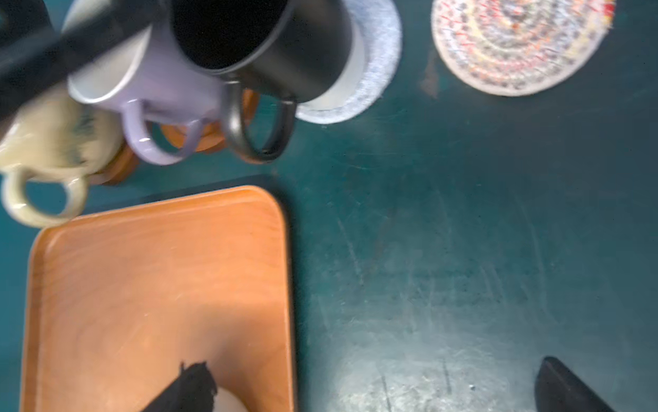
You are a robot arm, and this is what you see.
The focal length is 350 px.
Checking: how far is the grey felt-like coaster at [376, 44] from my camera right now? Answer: about 25.4 cm
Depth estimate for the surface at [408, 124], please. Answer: about 24.2 cm
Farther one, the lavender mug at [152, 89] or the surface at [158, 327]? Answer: the surface at [158, 327]
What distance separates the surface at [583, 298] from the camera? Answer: about 18.7 cm
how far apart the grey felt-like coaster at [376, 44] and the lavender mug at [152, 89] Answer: about 15.6 cm
